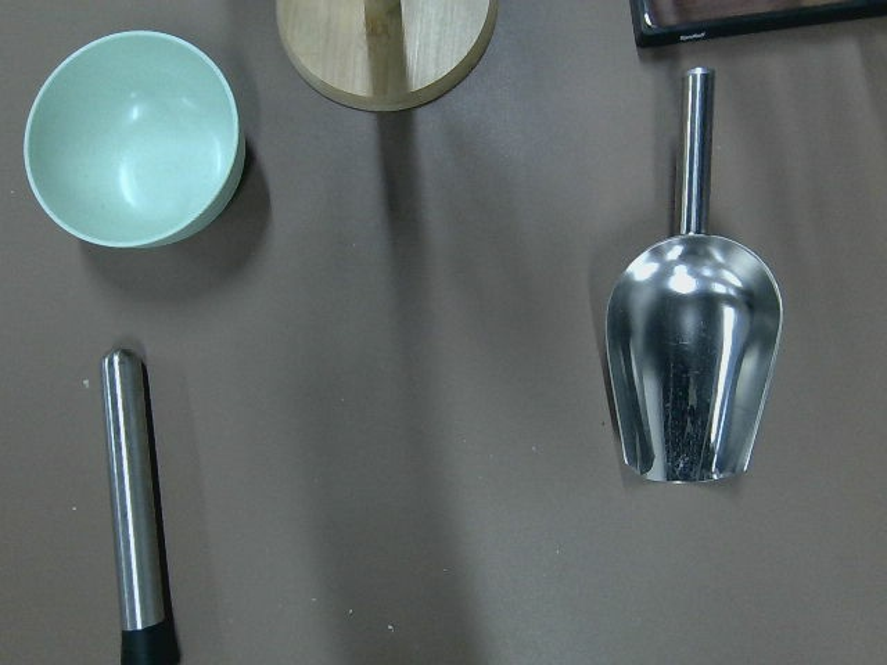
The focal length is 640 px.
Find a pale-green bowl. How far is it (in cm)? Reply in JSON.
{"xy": [133, 135], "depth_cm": 42.8}
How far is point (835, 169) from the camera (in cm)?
39.7
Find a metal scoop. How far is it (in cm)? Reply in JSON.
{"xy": [695, 311], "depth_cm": 36.3}
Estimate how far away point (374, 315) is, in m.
0.414
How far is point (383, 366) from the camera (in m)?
0.410
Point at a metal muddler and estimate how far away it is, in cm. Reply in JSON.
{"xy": [148, 637], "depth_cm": 38.6}
